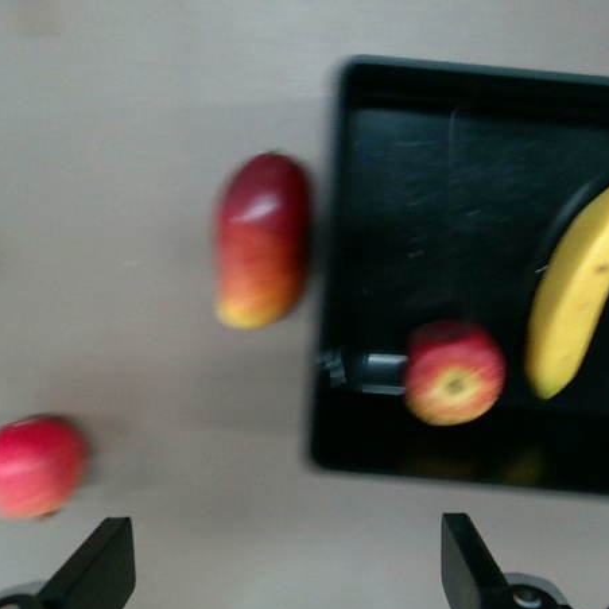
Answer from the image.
**Question:** Scanning the gripper right-to-left across the camera view, does it line up with the apple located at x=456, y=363 before or after crossing where it is now?
a: before
b: after
**Answer:** a: before

**Question:** Which way should a virtual pan shift the view, left or right, so that the apple drifts toward the centre?
a: left
b: right
**Answer:** b: right

